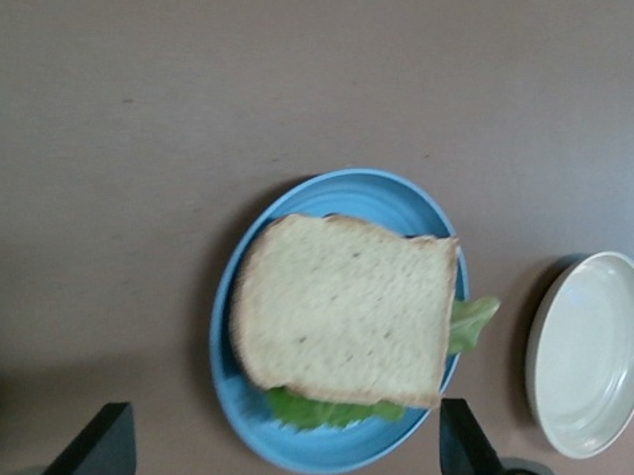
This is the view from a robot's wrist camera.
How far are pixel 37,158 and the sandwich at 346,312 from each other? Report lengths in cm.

About 19.5 cm.

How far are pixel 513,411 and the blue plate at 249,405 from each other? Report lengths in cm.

About 27.8 cm.

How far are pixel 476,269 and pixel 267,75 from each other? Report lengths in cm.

About 23.9 cm.

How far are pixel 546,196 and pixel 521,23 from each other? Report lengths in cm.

About 15.8 cm.

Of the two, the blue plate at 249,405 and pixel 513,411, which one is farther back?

Pixel 513,411.

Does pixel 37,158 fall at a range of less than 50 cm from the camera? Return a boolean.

True

